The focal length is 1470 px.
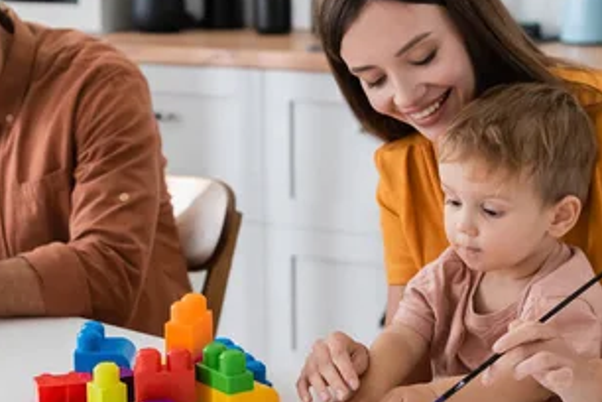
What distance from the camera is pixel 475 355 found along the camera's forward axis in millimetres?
1749

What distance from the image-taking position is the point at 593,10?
3.74 meters

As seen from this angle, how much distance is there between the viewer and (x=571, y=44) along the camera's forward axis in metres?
3.78

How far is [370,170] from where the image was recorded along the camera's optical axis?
3.61 metres

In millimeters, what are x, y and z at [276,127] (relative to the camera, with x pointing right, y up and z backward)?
(-62, 186, -3702)

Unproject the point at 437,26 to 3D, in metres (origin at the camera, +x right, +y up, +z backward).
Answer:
(0.17, 0.21, -1.80)

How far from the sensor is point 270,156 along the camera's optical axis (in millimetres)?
3723

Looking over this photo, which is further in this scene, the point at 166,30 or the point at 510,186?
the point at 166,30

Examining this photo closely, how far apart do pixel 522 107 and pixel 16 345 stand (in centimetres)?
72

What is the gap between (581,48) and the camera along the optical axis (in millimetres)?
3716

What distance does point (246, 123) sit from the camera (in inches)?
147

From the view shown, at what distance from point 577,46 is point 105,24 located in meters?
1.31

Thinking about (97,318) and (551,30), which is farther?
(551,30)

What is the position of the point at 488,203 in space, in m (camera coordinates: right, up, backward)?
(0.21, 0.00, -1.68)

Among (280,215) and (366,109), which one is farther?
(280,215)

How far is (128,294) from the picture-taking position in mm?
2196

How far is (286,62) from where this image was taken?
363cm

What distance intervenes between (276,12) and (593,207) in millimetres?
2391

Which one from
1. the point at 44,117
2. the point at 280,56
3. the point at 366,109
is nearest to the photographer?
the point at 366,109

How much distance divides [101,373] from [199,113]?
219 cm

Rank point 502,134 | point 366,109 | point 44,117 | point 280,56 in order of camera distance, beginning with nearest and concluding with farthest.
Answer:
point 502,134
point 366,109
point 44,117
point 280,56

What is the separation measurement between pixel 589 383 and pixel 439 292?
0.29 meters

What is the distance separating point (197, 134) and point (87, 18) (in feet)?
1.95
